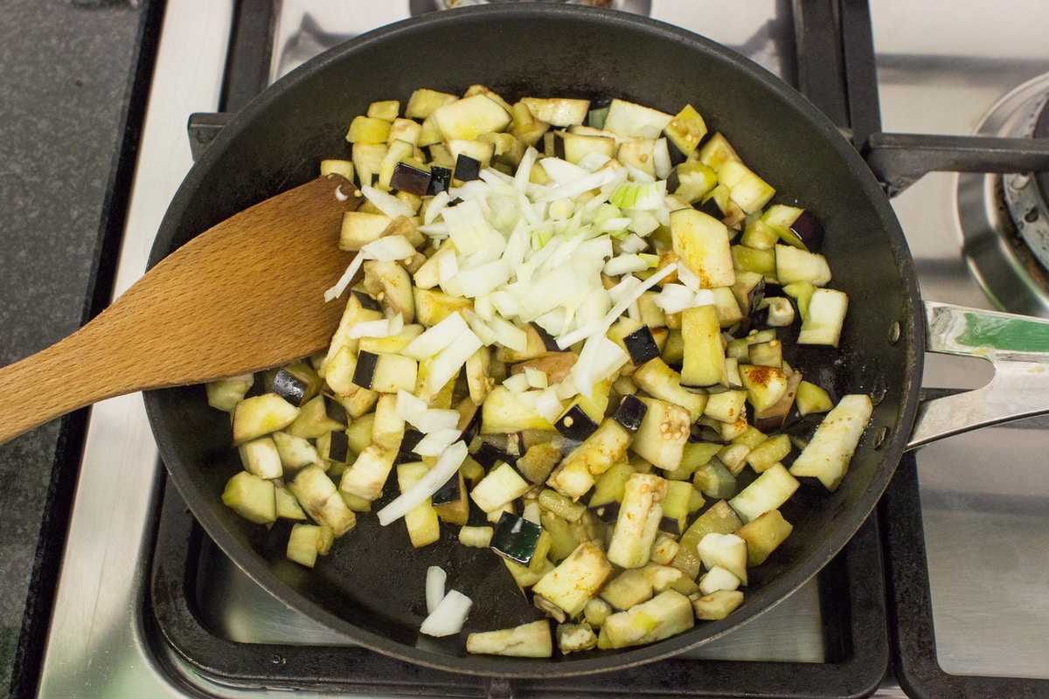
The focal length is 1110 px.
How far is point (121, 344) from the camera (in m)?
0.40
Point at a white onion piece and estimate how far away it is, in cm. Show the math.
Position in the image: (425, 484)
Edges: (381, 524), (467, 447)
Apparent size = √((467 - 381)² + (524 - 447)²) = 115 px
Physical size ≈ 4.4 cm
Depth = focal length × physical size / apparent size = 1110 × 4.4 / 115 = 42.5 cm
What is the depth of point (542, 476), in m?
0.43
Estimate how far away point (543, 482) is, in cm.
43.3
